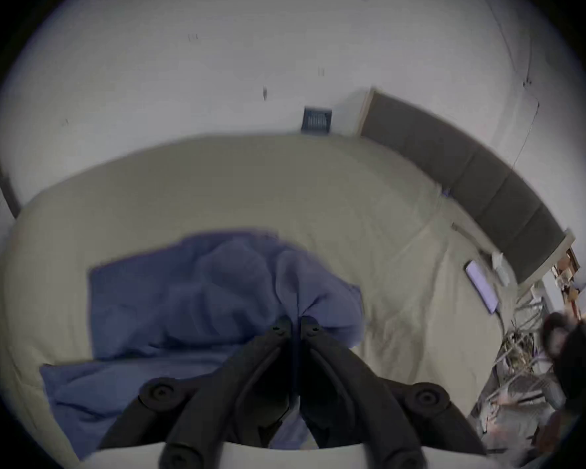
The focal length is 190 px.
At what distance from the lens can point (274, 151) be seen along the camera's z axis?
0.514 m

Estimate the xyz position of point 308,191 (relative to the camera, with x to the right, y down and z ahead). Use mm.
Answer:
(32, -90, 387)

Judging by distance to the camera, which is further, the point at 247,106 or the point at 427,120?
the point at 247,106

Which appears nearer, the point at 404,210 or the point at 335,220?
the point at 335,220

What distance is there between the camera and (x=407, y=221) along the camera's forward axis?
0.381 meters

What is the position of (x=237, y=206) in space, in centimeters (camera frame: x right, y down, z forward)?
(-10.0, -5.1, 32.3)

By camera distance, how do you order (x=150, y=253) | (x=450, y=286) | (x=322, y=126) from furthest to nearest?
1. (x=322, y=126)
2. (x=450, y=286)
3. (x=150, y=253)

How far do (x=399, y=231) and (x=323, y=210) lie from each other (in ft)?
0.555

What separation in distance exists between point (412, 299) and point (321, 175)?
338 millimetres

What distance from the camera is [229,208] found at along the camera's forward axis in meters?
0.317

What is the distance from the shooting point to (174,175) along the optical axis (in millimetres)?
368

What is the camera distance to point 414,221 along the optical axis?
0.389 meters

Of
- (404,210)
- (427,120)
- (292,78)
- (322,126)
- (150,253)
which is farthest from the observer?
(322,126)

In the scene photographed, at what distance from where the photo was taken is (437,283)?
0.918ft

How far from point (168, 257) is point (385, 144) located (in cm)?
93.8

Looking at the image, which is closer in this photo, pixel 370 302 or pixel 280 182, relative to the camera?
pixel 370 302

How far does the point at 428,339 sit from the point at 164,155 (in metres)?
0.744

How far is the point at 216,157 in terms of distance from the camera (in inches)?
17.54

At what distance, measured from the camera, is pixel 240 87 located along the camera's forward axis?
0.633m

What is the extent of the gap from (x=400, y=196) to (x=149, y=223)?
1.891 feet

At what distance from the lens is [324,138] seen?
67.6 centimetres

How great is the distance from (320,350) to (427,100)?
183.1 centimetres

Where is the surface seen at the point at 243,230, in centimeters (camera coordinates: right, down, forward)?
(-7.8, -0.6, 28.6)
